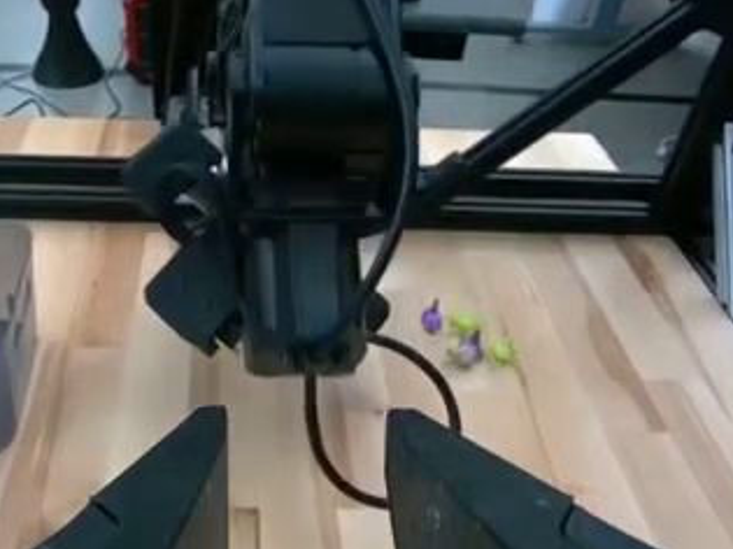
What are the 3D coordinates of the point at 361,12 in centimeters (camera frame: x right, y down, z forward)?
(-0.3, -10.4, 31.0)

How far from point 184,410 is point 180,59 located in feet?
1.687

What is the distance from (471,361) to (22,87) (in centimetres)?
242.9

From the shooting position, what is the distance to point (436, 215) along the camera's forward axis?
65.5 cm

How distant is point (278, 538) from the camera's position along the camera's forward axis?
40.3 cm

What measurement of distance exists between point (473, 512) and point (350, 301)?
0.871ft

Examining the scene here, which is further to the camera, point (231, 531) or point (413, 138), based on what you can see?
point (231, 531)

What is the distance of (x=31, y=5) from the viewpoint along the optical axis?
299.8cm

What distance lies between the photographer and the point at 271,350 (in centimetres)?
35.0

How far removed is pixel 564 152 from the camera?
780mm

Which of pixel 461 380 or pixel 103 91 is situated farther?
pixel 103 91

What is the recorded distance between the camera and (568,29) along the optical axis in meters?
3.388

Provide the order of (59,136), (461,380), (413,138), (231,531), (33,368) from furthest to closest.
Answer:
(59,136) > (461,380) > (33,368) > (231,531) > (413,138)

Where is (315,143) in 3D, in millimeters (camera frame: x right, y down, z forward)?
(-23, -55, 320)

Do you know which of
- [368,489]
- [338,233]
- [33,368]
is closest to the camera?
[338,233]

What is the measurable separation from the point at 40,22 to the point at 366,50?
302.5 centimetres

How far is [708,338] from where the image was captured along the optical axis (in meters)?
0.595

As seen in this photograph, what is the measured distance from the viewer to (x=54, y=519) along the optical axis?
38.6 centimetres

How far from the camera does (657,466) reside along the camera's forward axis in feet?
1.600

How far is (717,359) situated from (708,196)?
154 millimetres

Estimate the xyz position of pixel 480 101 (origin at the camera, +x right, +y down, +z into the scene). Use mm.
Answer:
(390, -617, 2828)

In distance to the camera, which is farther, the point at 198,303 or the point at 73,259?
the point at 73,259

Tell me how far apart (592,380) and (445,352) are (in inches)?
3.90
